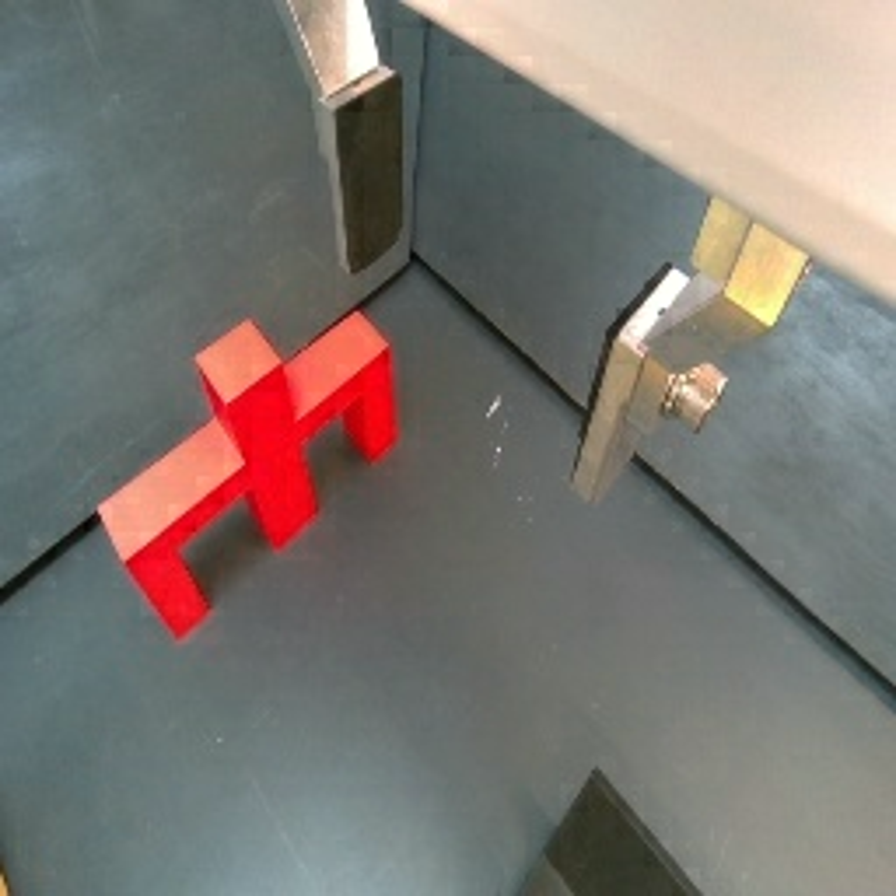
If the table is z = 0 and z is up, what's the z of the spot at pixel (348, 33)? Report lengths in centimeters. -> 23.1 centimeters
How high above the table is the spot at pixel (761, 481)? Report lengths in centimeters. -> 3.0 centimeters
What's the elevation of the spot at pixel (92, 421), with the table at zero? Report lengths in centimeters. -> 3.6 centimeters
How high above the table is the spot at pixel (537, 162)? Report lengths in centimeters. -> 7.0 centimeters
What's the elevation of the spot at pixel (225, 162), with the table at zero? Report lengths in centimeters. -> 8.7 centimeters
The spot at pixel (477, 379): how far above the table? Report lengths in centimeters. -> 0.0 centimeters
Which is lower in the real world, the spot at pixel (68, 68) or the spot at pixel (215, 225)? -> The spot at pixel (215, 225)
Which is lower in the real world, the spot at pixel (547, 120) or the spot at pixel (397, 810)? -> The spot at pixel (397, 810)
